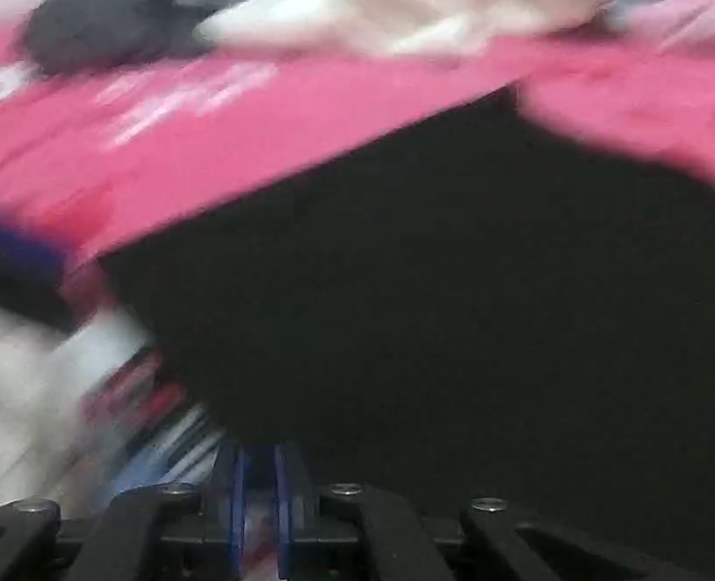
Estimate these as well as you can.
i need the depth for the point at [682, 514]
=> It's roughly 14.6 cm from the lens.
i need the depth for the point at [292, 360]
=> It's roughly 20.8 cm from the lens.
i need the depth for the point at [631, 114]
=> It's roughly 43.1 cm from the lens.
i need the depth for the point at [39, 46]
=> It's roughly 52.8 cm from the lens.
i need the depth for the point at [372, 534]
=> It's roughly 8.3 cm from the lens.
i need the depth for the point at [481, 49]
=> It's roughly 56.5 cm from the lens.
